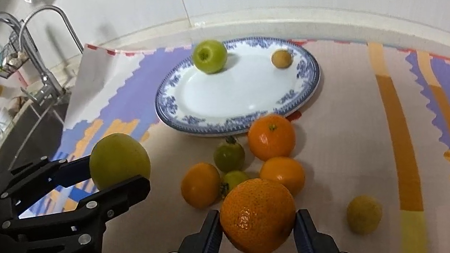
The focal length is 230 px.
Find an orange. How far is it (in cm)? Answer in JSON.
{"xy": [257, 212], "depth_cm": 10.0}
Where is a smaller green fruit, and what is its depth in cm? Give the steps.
Location: (235, 176)
Edge pixels: (221, 188), (243, 172)
Span in pixels = sqrt((243 - 221)^2 + (188 - 172)^2) = 27 px
Actual span: about 2.2 cm
Distance from the camera = focal length * actual span / span in pixels = 230 * 2.2 / 27 = 18.7 cm
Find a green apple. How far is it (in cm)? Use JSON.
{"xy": [209, 56], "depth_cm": 28.0}
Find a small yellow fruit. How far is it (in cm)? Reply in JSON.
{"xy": [365, 210], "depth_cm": 14.1}
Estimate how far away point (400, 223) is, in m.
0.15
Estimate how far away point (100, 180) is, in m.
0.13
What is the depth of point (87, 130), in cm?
29.4
